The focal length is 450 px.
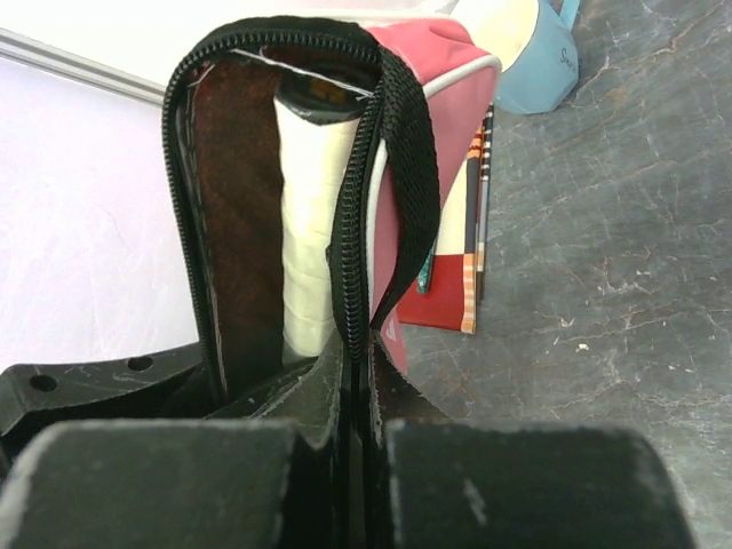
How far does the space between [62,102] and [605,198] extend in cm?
76.7

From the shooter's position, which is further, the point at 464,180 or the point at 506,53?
the point at 464,180

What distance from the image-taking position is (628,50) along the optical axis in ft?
1.205

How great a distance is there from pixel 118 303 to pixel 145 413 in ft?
2.198

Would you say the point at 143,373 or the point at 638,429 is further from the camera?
the point at 638,429

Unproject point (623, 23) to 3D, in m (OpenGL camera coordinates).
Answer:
(0.218, 0.212, -0.371)

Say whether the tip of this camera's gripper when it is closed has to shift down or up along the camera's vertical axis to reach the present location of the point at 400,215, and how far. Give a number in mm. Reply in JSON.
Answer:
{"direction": "up", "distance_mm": 38}

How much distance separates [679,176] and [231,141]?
1.153 ft

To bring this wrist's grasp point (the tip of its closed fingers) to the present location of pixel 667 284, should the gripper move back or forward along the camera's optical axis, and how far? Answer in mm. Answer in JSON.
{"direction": "forward", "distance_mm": 189}

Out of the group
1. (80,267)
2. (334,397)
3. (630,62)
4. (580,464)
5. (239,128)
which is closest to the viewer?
(580,464)

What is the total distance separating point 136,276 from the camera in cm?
75.9

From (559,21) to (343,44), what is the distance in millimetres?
318

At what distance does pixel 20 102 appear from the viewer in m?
0.649

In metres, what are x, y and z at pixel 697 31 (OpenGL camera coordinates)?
(0.252, 0.184, -0.335)

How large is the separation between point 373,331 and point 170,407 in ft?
0.273

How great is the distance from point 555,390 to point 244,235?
34.5 centimetres

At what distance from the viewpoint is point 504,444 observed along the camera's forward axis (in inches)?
1.30

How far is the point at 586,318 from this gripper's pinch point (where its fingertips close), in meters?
0.299

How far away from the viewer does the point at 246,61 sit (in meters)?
0.112

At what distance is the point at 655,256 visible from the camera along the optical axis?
1.129 feet

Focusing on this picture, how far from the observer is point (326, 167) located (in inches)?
4.58

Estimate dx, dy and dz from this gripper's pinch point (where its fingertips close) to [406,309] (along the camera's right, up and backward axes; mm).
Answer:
(51, -18, -362)

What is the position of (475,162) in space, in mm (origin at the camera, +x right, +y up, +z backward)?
(112, 114, -451)

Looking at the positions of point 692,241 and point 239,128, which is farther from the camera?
point 692,241

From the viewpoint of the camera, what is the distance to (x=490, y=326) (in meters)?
0.441

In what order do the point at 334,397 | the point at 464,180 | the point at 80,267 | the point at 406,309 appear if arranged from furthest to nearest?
the point at 80,267, the point at 406,309, the point at 464,180, the point at 334,397

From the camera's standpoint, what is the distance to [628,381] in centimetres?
35.2
